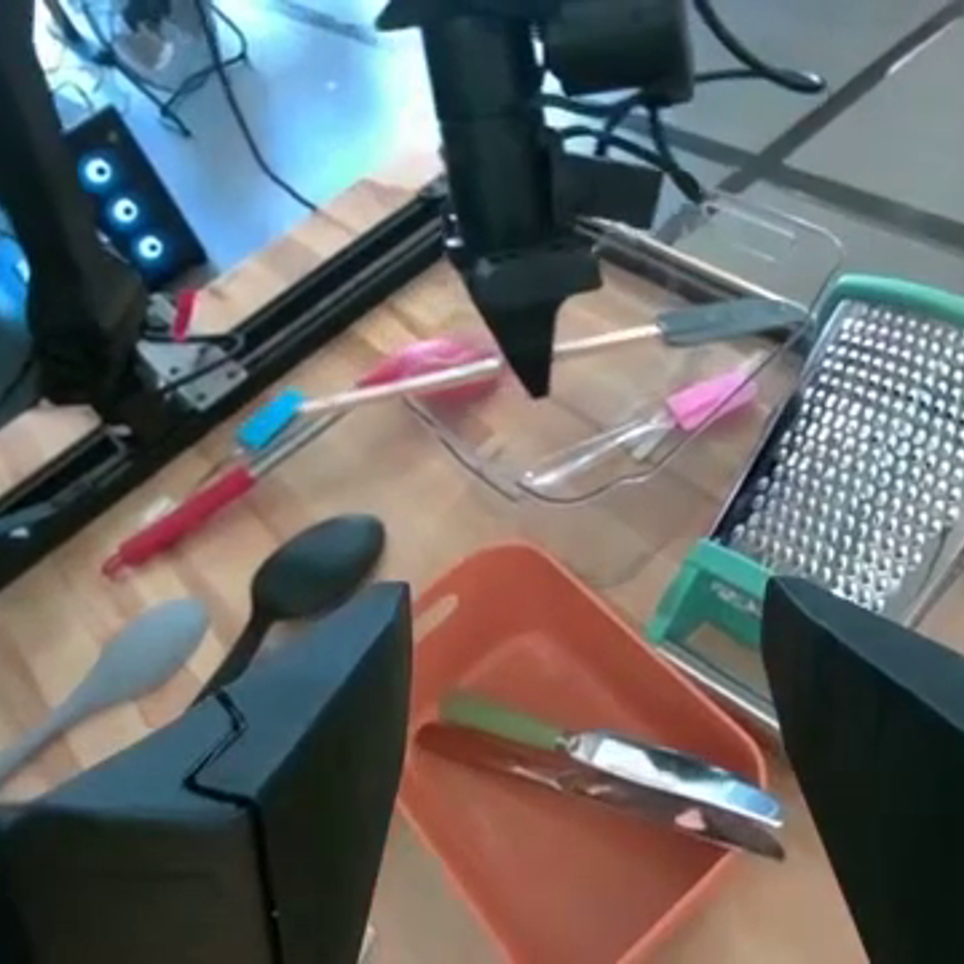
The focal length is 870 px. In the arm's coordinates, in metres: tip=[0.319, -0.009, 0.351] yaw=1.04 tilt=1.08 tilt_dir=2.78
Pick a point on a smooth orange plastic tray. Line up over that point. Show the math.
Smooth orange plastic tray: at (569, 657)
Going straight down, the gripper lands: below the picture
Error right in the picture ≈ -0.092 m
Error up in the picture ≈ 0.186 m
Picture right, in the arm's axes = (cos(yaw), sin(yaw)) = (cos(1.04), sin(1.04)) = (0.506, 0.862)
Picture up, in the arm's axes = (-sin(yaw), cos(yaw)) = (-0.862, 0.506)
Move = error right × picture right + error up × picture up = -0.092 × (0.506, 0.862) + 0.186 × (-0.862, 0.506) = (-0.207, 0.015) m
Goal = tip + move = (0.319, -0.009) + (-0.207, 0.015) = (0.112, 0.006) m
Length of the move = √((-0.207)² + 0.015²) = 0.208 m
Lined up before the move (within 0.02 m)? 0.208 ≥ 0.02, so no
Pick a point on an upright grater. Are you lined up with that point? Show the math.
Upright grater: at (901, 483)
Going straight down, the gripper lands: below the picture
Error right in the picture ≈ 0.096 m
Error up in the picture ≈ 0.215 m
Picture right, in the arm's axes = (cos(yaw), sin(yaw)) = (cos(1.04), sin(1.04)) = (0.506, 0.862)
Picture up, in the arm's axes = (-sin(yaw), cos(yaw)) = (-0.862, 0.506)
Move = error right × picture right + error up × picture up = 0.096 × (0.506, 0.862) + 0.215 × (-0.862, 0.506) = (-0.137, 0.192) m
Goal = tip + move = (0.319, -0.009) + (-0.137, 0.192) = (0.182, 0.183) m
Length of the move = √((-0.137)² + 0.192²) = 0.236 m
Lined up (within 0.02 m)? 0.236 ≥ 0.02, so no
